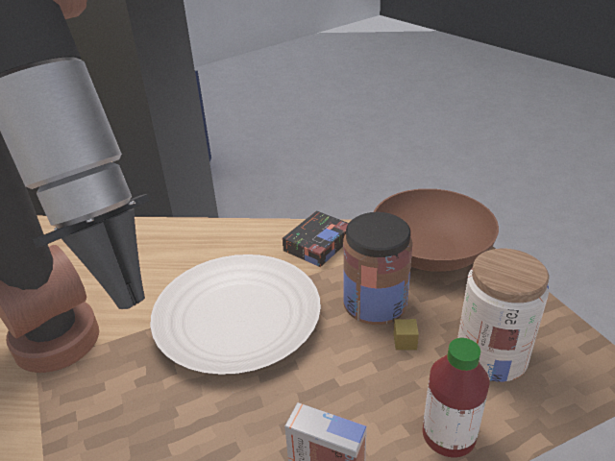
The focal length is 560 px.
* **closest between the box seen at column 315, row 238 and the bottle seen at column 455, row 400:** The bottle.
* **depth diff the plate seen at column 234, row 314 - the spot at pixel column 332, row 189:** -203.3 cm.
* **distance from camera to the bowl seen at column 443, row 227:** 91.4 cm.
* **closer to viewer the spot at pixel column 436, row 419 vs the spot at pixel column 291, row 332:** The spot at pixel column 436, row 419.
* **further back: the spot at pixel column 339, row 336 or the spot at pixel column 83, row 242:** The spot at pixel column 339, row 336.
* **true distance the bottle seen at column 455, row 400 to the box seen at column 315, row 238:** 38.7 cm.
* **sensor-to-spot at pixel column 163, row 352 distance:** 70.0 cm.
